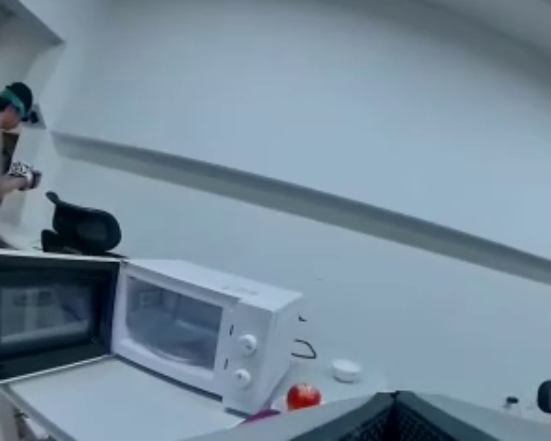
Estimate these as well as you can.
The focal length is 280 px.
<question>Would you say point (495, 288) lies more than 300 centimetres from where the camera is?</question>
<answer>no</answer>
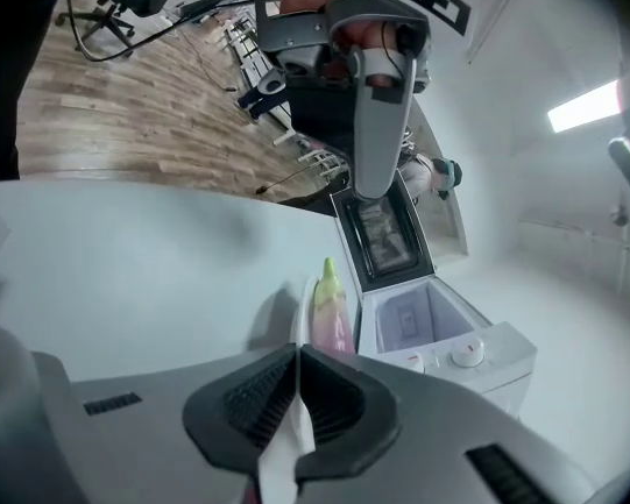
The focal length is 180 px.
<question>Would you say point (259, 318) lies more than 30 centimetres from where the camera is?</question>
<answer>no</answer>
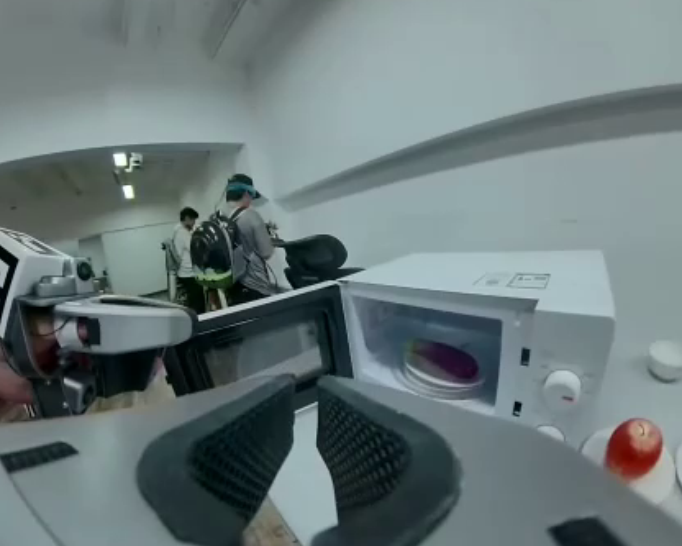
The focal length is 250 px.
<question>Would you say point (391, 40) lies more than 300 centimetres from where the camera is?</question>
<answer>no</answer>
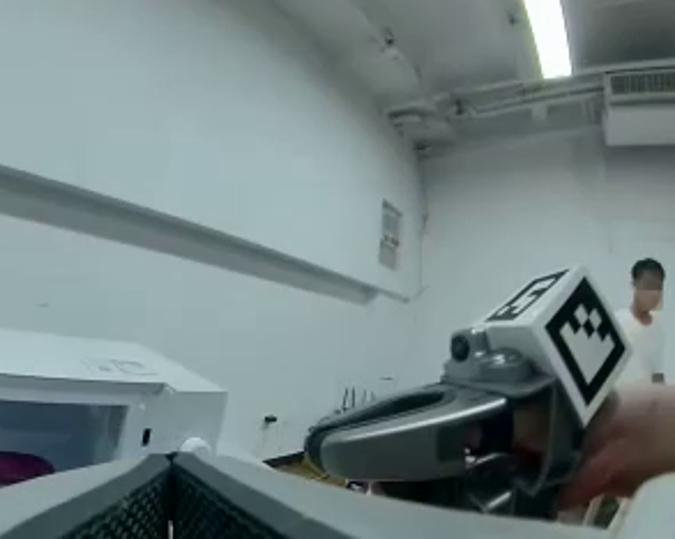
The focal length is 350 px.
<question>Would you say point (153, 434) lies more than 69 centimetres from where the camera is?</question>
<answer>no</answer>
